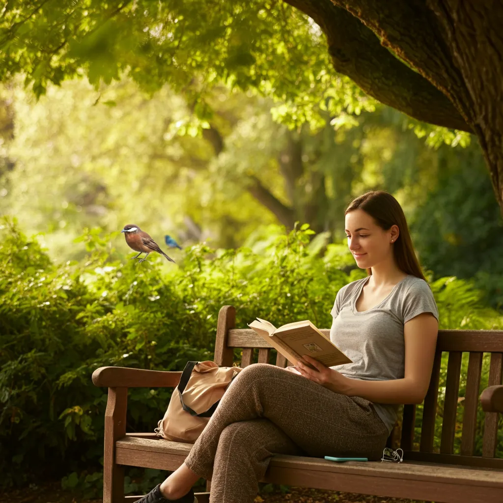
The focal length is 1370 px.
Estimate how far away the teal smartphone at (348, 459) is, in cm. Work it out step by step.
Edges: (324, 458), (368, 460)
True span across the line of sight ≈ 17.2 cm
Apparent span = sqrt((368 - 324)^2 + (460 - 458)^2) = 44 px
Depth = focal length * true span / apparent span = 1370 * 17.2 / 44 = 535.5 cm
